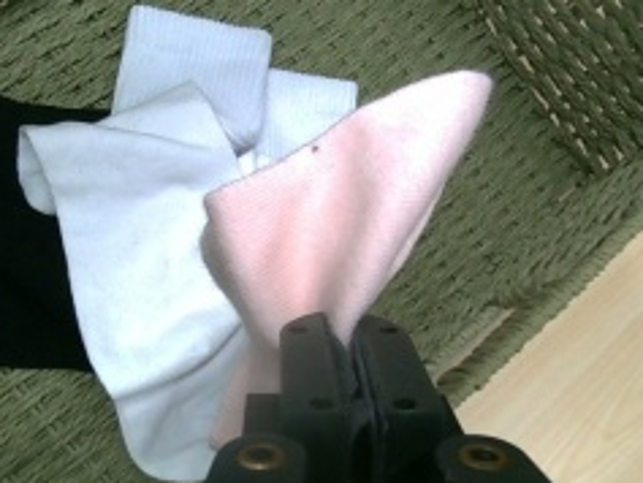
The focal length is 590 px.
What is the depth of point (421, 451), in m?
0.080
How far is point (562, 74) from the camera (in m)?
0.319
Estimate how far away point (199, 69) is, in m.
0.281
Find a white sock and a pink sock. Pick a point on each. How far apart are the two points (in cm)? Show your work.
White sock: at (180, 47), depth ≈ 28.0 cm
Pink sock: at (316, 223), depth ≈ 12.2 cm
Offset in the image plane ≈ 12.5 cm
Depth offset = 28.0 - 12.2 = 15.8 cm
Distance = √(offset in the image plane² + depth offset²) = √(12.5² + 15.8²) = 20.1 cm
